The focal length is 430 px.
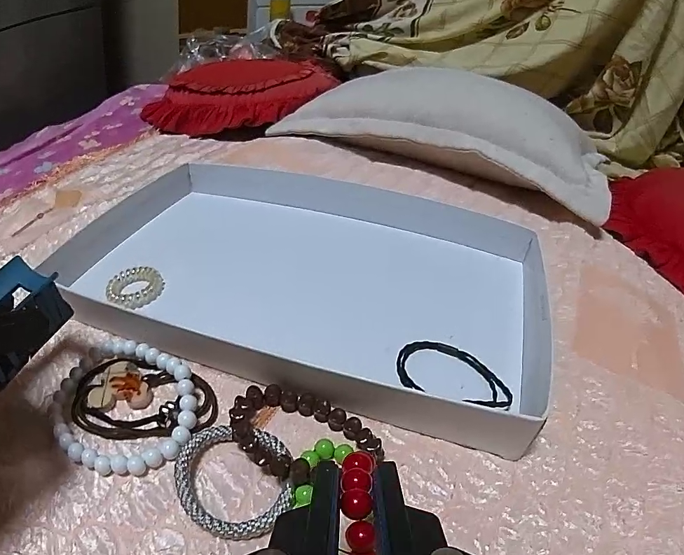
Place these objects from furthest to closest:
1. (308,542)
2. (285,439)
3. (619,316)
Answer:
1. (619,316)
2. (285,439)
3. (308,542)

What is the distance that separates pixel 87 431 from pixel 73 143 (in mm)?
652

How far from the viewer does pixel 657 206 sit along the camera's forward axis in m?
0.42

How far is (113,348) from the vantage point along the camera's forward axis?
0.756 feet

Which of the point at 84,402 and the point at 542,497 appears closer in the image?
the point at 542,497

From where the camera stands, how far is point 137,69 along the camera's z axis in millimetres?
1593

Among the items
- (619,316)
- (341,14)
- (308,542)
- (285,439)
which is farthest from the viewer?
(341,14)

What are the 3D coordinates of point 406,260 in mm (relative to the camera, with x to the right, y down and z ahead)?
(49, -14, 334)

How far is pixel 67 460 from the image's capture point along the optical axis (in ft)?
0.56

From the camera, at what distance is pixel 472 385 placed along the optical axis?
0.23 meters

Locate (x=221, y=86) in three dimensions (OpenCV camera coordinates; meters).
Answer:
(-0.178, -0.297, 0.593)

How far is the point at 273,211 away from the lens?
390 mm

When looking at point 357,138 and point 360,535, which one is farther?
point 357,138

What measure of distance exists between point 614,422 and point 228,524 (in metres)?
0.22

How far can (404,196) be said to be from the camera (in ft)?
1.19

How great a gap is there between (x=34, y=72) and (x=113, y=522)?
1.55 metres

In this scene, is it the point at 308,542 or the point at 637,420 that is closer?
the point at 308,542

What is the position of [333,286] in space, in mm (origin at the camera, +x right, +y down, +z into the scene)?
(-6, 6, 299)

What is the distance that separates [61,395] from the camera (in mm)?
202

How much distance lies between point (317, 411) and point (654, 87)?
102.6 centimetres

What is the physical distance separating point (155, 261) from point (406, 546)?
0.987ft

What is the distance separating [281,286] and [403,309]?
0.276ft

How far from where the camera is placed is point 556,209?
449mm
